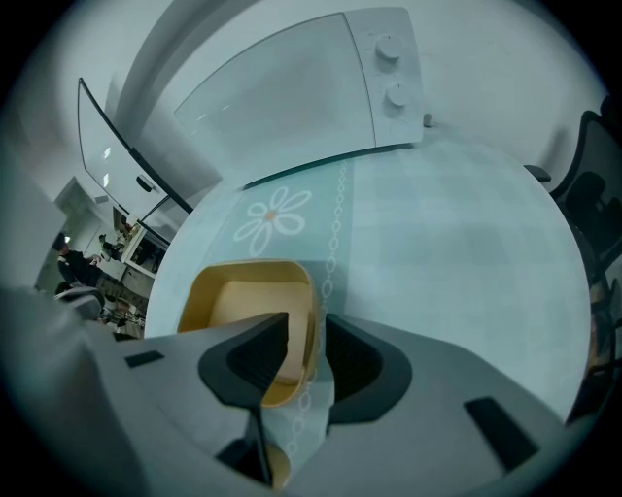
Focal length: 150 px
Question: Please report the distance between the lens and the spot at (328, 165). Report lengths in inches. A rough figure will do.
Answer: It's 11 inches away.

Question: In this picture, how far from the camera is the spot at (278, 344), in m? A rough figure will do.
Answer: Somewhere near 0.09 meters.

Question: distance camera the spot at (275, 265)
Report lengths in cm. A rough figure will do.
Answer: It's roughly 14 centimeters from the lens.

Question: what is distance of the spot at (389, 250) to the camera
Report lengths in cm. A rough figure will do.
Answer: Roughly 14 centimeters.

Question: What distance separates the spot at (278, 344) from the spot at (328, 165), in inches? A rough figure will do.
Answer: Roughly 12 inches in a straight line.

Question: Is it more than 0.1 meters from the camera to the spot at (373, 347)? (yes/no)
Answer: No.

